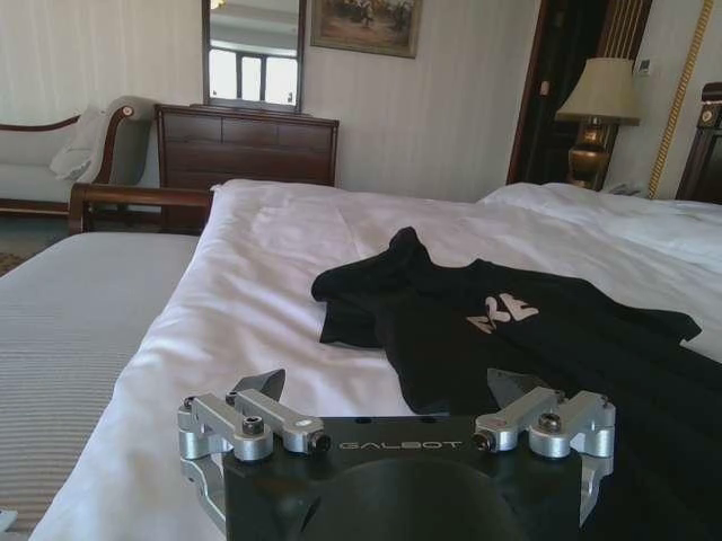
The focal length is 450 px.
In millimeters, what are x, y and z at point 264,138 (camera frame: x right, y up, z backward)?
(-638, 909, -2902)

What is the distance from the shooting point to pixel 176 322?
0.524 m

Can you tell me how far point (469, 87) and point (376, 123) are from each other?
0.804 m

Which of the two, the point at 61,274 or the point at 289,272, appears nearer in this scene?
the point at 289,272

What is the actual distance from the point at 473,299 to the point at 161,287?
2.510 feet

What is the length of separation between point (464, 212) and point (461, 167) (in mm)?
2431

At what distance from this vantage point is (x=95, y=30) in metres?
2.926

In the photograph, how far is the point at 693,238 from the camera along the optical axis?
3.388ft

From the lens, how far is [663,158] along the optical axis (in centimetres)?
227.4

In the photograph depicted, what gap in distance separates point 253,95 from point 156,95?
67.3 centimetres

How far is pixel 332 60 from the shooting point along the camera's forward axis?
3261 mm

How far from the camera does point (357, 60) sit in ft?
10.804

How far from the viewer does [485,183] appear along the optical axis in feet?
12.453

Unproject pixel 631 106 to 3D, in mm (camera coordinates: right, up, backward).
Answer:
(1412, 895, -2309)

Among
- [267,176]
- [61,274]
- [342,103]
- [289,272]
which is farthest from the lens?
[342,103]

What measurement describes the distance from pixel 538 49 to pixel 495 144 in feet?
2.487

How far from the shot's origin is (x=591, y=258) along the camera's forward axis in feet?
3.130

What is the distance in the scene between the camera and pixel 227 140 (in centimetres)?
286.4

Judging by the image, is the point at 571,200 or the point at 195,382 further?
the point at 571,200

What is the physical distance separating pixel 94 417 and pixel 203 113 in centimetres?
257.6

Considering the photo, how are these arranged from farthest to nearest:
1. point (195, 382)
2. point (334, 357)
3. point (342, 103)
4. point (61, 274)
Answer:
1. point (342, 103)
2. point (61, 274)
3. point (334, 357)
4. point (195, 382)

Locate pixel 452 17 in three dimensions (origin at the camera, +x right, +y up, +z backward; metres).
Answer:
(0.684, 1.954, -3.317)

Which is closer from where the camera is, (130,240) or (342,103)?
(130,240)
